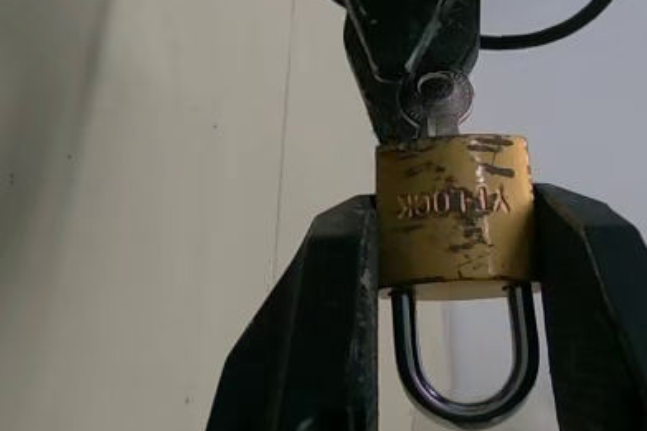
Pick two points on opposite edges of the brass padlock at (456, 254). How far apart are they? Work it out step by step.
True size: about 4.1 cm
Edges: (452, 136), (463, 428)
Size in the image = sqrt((463 - 452)^2 + (428 - 136)^2) = 292 px
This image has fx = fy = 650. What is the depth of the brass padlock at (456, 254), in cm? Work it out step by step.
Depth = focal length * true size / size in the image = 650 * 4.1 / 292 = 9.1 cm
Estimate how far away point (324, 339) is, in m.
0.066
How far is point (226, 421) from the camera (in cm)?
6.2
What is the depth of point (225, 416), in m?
0.063
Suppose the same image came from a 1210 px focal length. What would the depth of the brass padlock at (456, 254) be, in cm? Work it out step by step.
Depth = focal length * true size / size in the image = 1210 * 4.1 / 292 = 17.0 cm
